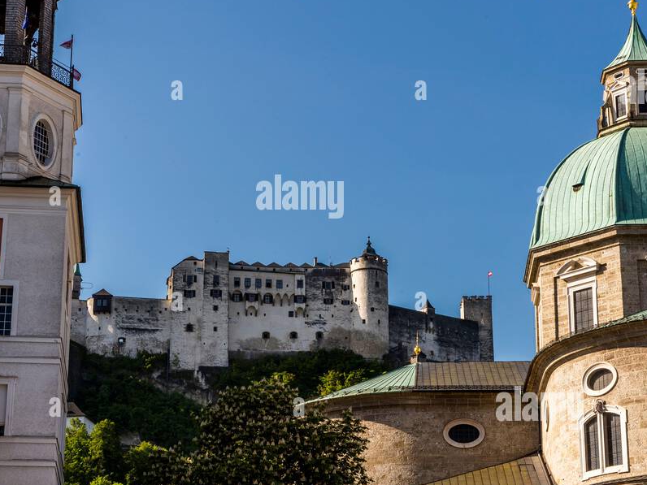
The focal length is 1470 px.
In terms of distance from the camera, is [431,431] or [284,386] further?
[431,431]

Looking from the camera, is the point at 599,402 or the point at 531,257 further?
the point at 531,257

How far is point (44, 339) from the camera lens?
41.0m

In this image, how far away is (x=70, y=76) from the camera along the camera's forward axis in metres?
46.2

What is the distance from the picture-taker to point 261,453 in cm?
3823

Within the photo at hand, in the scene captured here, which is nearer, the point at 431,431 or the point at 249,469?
the point at 249,469

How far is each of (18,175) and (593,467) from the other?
19.1 metres

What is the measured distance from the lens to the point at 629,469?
138 feet

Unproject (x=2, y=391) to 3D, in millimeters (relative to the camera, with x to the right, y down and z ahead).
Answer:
(-8904, 4153, 40635)

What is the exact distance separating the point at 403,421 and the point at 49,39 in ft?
58.1

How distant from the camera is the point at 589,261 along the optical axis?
5053 centimetres

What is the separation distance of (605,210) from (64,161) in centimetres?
1874

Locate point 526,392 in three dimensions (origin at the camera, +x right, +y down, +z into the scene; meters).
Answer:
(7.04, 5.22, 51.12)

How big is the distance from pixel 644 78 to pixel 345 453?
24113 mm

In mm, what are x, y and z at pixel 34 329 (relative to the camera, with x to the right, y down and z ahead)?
(-8103, 2440, 41045)

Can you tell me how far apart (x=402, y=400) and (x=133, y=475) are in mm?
12255

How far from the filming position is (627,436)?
42.4 meters

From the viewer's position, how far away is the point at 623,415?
140 ft

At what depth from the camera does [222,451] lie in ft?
128

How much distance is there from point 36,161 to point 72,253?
3169 millimetres

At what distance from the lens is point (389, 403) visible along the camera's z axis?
51230mm
